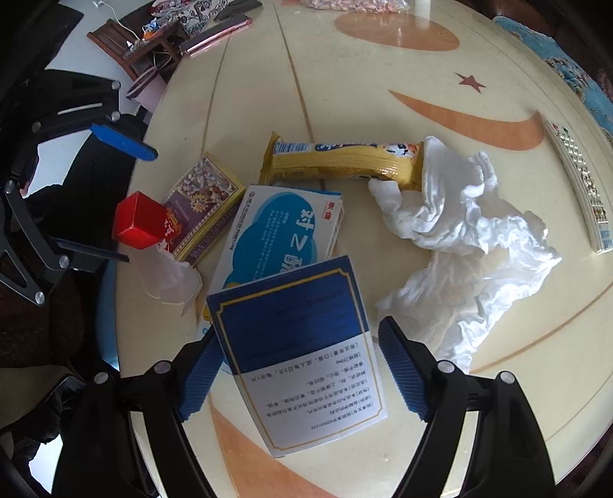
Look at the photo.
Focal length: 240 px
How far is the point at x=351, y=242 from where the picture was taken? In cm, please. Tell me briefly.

In camera coordinates, the point at x=351, y=242 has a depth of 13.7 cm.

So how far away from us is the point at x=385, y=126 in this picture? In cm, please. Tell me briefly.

The point at x=385, y=126 has a depth from the camera of 15.3 cm.

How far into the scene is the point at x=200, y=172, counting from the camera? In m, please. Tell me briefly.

The camera is separated from the point at x=200, y=172 by 0.153 m.

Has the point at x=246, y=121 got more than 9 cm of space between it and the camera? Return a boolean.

True

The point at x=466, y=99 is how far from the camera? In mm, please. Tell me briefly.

The point at x=466, y=99 sits 143 mm from the camera.

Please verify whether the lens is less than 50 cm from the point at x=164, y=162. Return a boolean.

True

